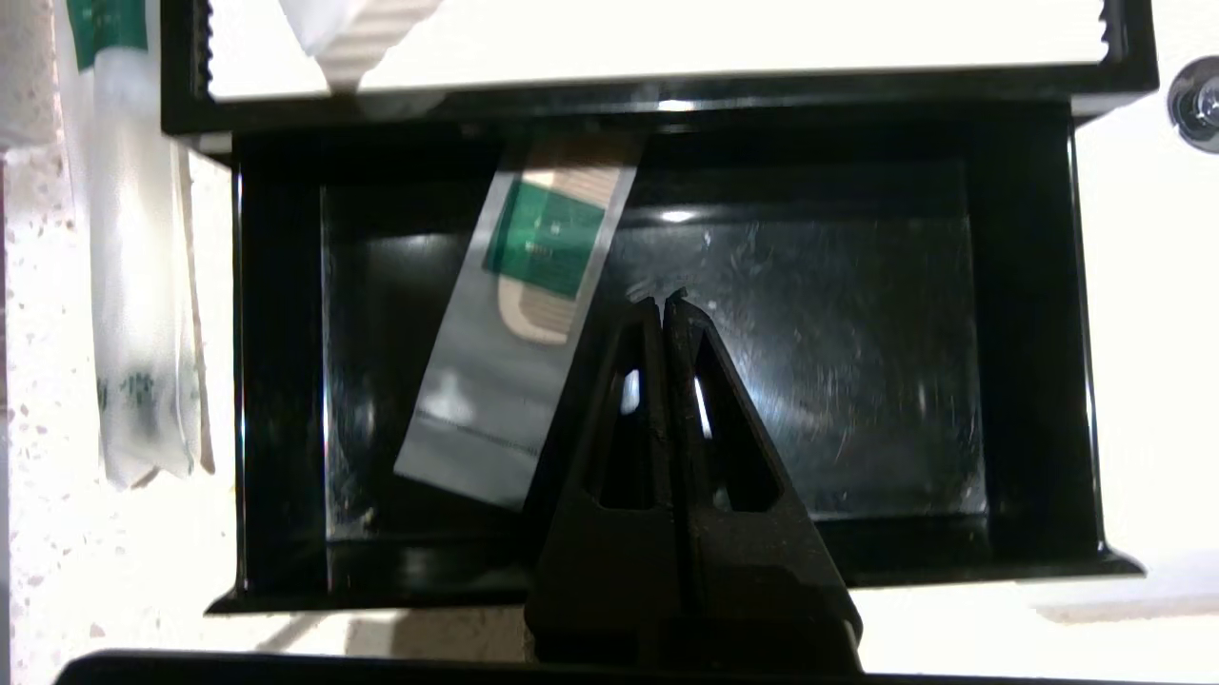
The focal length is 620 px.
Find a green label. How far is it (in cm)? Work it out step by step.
Position in the image: (549, 238)
Edge pixels: (498, 222), (590, 255)
Apparent size = √((590 − 498)² + (255 − 222)²) = 98 px
Physical size ≈ 2.9 cm
Depth = focal length × physical size ÷ apparent size = 620 × 2.9 ÷ 98 = 18.3 cm
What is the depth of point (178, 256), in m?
0.194
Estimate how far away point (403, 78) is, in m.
0.133
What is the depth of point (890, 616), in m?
0.196
